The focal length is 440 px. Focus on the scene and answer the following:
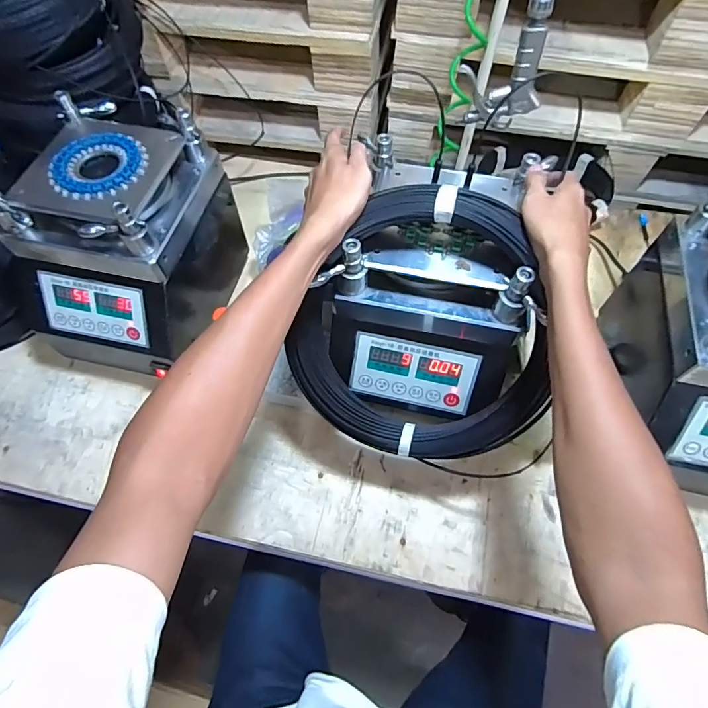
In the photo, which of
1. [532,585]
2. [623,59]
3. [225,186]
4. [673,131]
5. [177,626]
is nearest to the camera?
[532,585]

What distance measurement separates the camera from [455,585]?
573 mm

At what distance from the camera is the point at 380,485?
63.2 cm

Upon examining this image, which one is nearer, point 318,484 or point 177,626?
point 318,484

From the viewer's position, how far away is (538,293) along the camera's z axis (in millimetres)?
435

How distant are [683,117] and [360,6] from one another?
2.056 feet

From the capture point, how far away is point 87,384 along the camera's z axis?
71.5 centimetres

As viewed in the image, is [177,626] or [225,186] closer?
[225,186]

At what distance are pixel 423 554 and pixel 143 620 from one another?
1.413ft

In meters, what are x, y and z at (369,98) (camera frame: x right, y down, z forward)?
(0.033, -0.548, 0.945)

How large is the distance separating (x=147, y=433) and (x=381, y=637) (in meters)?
1.138

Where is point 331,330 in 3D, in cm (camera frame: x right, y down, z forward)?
(-2.8, -2.9, 55.2)

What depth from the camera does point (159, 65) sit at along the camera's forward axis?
94.7cm

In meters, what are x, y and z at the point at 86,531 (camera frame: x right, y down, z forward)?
(-0.160, 0.106, 0.265)

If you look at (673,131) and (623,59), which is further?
(673,131)

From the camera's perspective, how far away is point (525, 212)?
1.419ft

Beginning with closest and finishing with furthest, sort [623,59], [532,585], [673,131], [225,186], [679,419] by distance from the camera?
[679,419] → [532,585] → [225,186] → [623,59] → [673,131]

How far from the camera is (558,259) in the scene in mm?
386

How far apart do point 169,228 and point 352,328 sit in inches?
10.69

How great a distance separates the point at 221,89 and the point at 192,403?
942mm

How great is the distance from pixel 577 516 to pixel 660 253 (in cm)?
43.1

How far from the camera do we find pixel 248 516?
61.4 centimetres

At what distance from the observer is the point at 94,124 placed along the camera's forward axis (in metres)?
0.634
